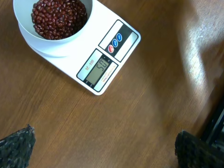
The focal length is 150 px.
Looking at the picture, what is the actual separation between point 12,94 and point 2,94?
2.0 cm

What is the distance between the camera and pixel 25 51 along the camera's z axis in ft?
1.00

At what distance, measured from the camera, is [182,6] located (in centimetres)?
34.2

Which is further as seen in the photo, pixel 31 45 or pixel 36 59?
pixel 36 59

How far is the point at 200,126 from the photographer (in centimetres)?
33.1

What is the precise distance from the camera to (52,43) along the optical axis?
0.25 metres

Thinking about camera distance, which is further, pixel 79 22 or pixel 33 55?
pixel 33 55

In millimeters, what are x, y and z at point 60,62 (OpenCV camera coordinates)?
(-99, -40, 285)

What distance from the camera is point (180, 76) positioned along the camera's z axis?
332 mm

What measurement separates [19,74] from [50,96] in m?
0.08

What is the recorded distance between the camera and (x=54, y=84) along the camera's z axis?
30.6cm

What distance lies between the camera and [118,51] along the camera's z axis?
0.30 meters

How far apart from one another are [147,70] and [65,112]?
0.629 feet

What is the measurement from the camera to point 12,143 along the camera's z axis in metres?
0.07

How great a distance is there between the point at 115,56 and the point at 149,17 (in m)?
0.12

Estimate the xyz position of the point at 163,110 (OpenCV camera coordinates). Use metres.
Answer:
(0.110, 0.055, 0.325)

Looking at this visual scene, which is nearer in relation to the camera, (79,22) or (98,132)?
(79,22)
